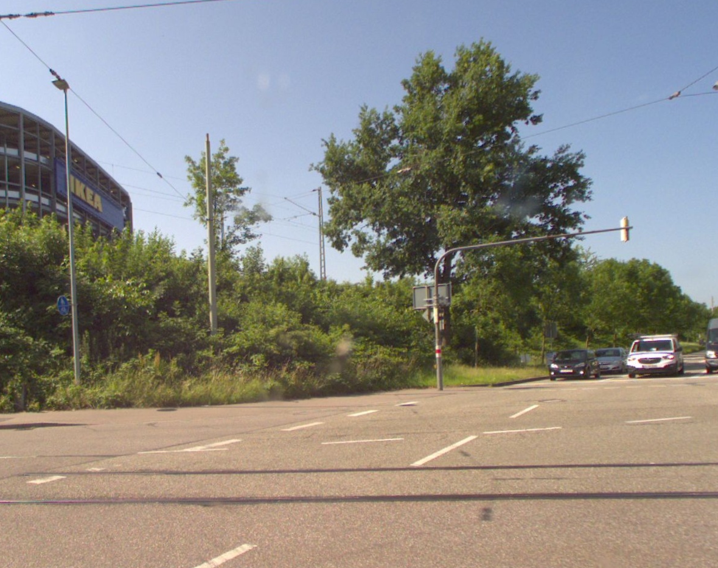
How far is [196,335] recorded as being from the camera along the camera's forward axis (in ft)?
72.4

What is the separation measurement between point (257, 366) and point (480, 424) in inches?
399

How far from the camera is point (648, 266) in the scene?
2899 inches

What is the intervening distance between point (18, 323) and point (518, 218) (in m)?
34.5

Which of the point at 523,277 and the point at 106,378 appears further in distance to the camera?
the point at 523,277

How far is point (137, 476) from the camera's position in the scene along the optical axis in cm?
693

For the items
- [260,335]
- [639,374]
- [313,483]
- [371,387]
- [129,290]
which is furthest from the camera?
[639,374]

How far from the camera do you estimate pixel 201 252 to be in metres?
30.6

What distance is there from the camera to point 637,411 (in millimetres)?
13801

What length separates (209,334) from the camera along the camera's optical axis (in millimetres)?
22036

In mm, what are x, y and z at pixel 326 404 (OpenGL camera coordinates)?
(-1056, -3596, -17834)

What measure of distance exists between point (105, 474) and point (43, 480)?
79 centimetres

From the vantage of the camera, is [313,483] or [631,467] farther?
[631,467]

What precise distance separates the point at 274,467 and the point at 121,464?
2249 mm

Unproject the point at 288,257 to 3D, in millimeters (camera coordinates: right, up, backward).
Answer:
(-5082, 1804, -41199)

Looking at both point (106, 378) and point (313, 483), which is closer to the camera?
point (313, 483)

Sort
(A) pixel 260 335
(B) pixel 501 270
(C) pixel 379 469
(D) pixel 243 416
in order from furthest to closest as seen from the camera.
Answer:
(B) pixel 501 270, (A) pixel 260 335, (D) pixel 243 416, (C) pixel 379 469

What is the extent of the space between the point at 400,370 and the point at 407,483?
20.8 metres

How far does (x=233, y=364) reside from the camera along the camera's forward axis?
20.4m

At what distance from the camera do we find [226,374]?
19588mm

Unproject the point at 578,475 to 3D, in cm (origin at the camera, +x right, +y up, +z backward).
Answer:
(234, -213, -710)

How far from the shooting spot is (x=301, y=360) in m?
21.3

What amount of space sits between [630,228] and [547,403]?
10.9 metres
